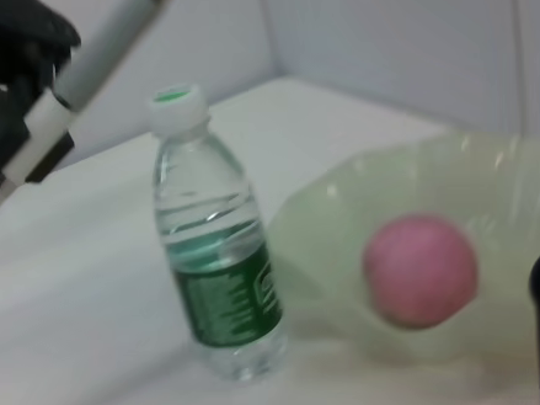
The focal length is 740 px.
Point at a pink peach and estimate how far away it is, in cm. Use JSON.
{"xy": [418, 272], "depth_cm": 42.2}
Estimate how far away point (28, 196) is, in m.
0.821
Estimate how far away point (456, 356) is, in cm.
41.2
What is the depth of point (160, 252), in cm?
62.3
